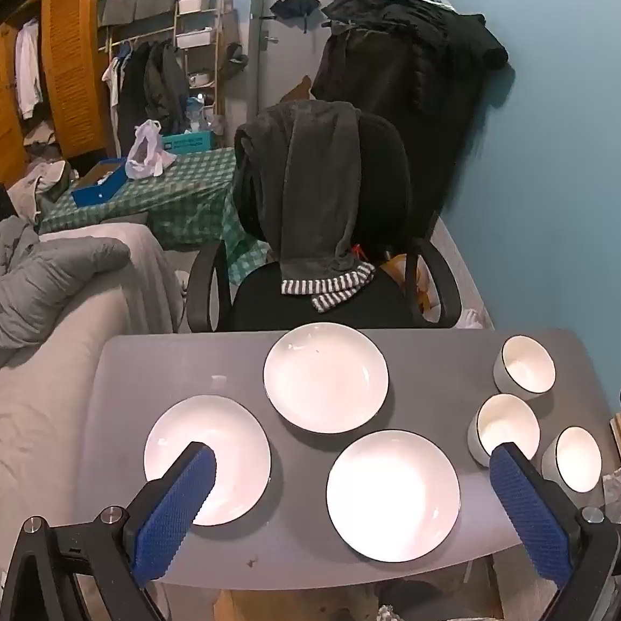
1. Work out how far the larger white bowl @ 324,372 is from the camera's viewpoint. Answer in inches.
18.5 inches
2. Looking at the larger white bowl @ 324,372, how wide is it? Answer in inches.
6.7 inches
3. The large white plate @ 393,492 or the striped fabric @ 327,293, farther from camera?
the striped fabric
